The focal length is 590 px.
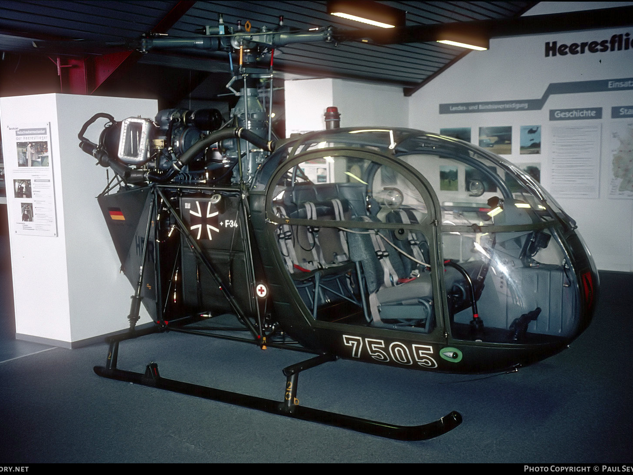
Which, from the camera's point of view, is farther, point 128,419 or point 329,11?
point 329,11

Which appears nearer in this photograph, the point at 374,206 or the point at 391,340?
the point at 391,340

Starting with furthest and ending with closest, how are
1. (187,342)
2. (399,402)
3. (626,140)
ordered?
(626,140), (187,342), (399,402)

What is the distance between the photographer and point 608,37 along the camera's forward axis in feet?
24.2

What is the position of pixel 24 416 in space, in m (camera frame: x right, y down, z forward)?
(-1.80, 1.10, 3.62)

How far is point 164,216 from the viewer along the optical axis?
4399 millimetres

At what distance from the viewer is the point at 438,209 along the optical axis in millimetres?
3147

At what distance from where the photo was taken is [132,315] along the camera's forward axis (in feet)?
14.0

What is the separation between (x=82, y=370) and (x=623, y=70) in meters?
6.96

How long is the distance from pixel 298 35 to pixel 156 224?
67.5 inches

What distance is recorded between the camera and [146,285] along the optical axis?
462cm

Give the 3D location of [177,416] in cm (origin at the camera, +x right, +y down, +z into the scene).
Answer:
(-86, 110, 362)

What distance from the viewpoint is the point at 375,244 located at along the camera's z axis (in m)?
4.10

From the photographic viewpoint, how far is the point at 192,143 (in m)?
4.54

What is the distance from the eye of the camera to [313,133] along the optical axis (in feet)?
12.2

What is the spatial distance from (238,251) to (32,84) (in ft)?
23.1

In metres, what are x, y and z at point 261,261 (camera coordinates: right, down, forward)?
(-0.35, 0.16, 3.82)

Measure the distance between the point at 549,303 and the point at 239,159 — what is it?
215 centimetres

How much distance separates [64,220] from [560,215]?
3778mm

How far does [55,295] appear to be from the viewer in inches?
196

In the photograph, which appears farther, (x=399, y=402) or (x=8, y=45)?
(x=8, y=45)

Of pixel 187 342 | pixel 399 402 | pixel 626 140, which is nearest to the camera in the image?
pixel 399 402

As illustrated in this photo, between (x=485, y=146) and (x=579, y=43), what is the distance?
174 centimetres
